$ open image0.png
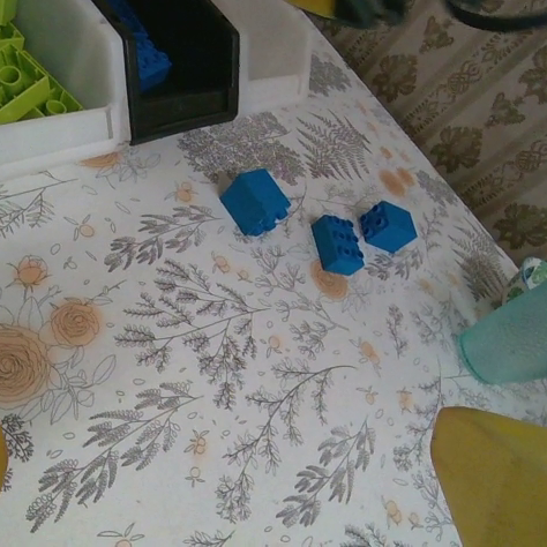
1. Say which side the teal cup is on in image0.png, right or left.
right
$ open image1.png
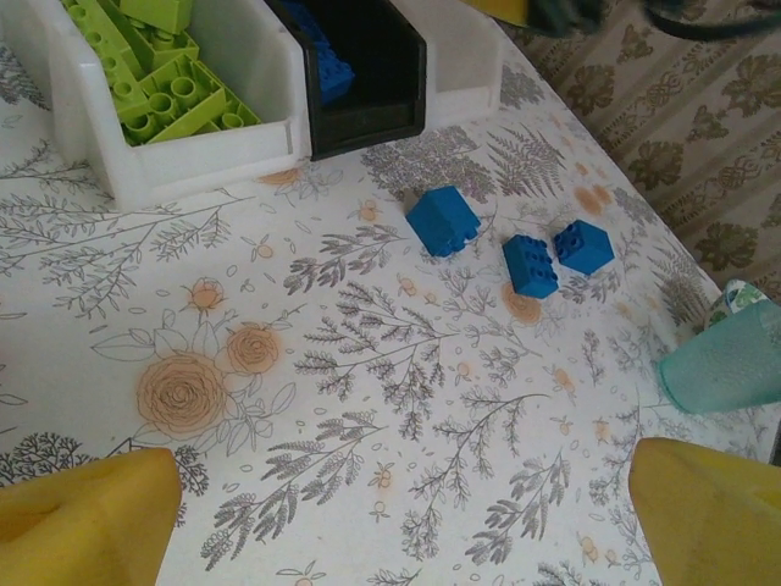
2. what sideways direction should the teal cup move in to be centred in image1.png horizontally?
left
